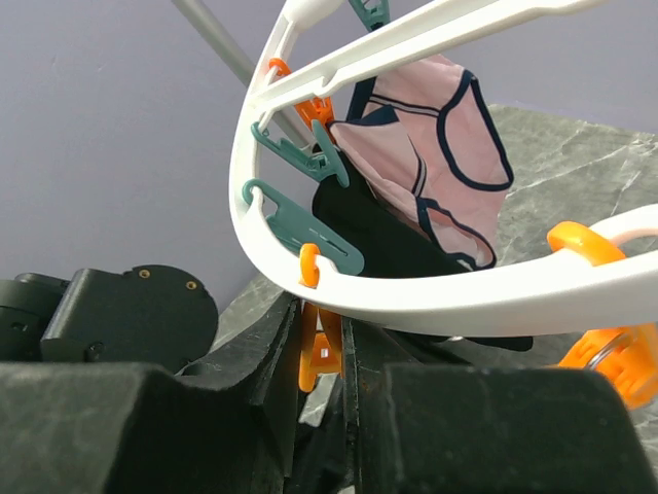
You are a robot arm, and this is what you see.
Q: please estimate depth for the orange clothespin at <322, 350>
Answer in a sentence.
A: The estimated depth of the orange clothespin at <322, 350> from the camera is 13.9cm.
Q: What's the camera's distance to the small pink garment at <432, 144>? Answer in a sentence.
A: The photo places the small pink garment at <432, 144> at a depth of 23.4cm.
Q: How far from the camera would you say point <398, 173> is? Answer in a sentence.
A: Measured from the camera, point <398, 173> is 23.0cm away.
Q: Which is more close to camera, point <117, 322> or point <447, 142>? Answer in a sentence.
A: Between point <447, 142> and point <117, 322>, the nearer to the camera turns out to be point <117, 322>.
Q: Estimate the distance between the camera and point <356, 120>. Answer in a sentence.
A: In camera coordinates, point <356, 120> has a depth of 21.7cm.
Q: Could you estimate how far point <210, 175> is from the camera? Answer in a sentence.
A: The camera's distance to point <210, 175> comes out to 70.7cm.
Q: What's farther from the viewpoint: point <70, 78> or point <297, 21>? Answer in a sentence.
A: When point <70, 78> and point <297, 21> are compared by camera distance, the farther is point <70, 78>.
